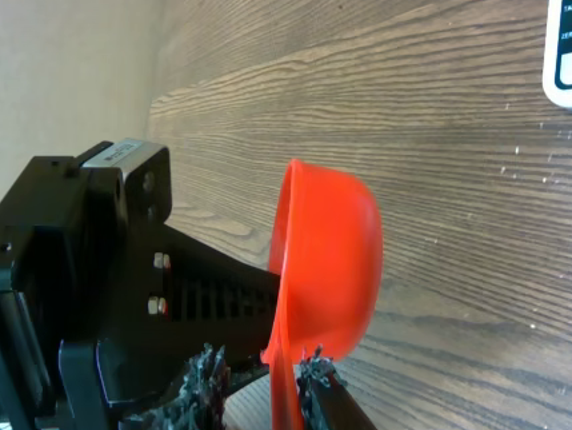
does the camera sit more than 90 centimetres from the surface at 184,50 no
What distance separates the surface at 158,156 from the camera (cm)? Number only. 18.5
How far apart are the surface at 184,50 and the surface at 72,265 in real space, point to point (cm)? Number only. 60.2
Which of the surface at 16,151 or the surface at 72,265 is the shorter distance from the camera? surface at 72,265
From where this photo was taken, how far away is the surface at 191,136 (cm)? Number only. 58.0
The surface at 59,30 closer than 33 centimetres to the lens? no
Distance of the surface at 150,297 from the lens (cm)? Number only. 12.9
